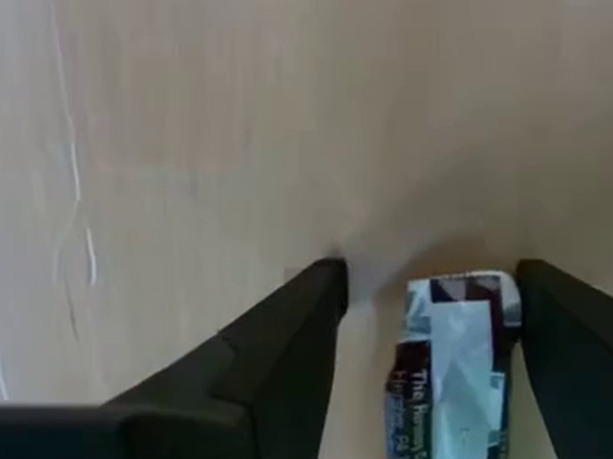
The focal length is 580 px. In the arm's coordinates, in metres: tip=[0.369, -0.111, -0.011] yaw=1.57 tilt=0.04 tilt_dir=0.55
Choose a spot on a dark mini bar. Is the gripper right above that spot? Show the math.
Dark mini bar: pixel (454, 377)
Where the gripper would land: (428, 285)
Error right in the picture ≈ 0.002 m
Error up in the picture ≈ -0.004 m
Picture right, in the arm's axes = (cos(yaw), sin(yaw)) = (cos(1.57), sin(1.57)) = (0.001, 1.000)
Picture up, in the arm's axes = (-sin(yaw), cos(yaw)) = (-1.000, 0.001)
Move = error right * picture right + error up * picture up = 0.002 * (0.001, 1.000) + (-0.004) * (-1.000, 0.001) = (0.004, 0.002) m
New position = tip + move = (0.369, -0.111) + (0.004, 0.002) = (0.373, -0.109) m
Distance to move = sqrt(0.004^2 + 0.002^2) = 0.004 m
Lined up (within 0.02 m)? 0.004 < 0.02, so yes
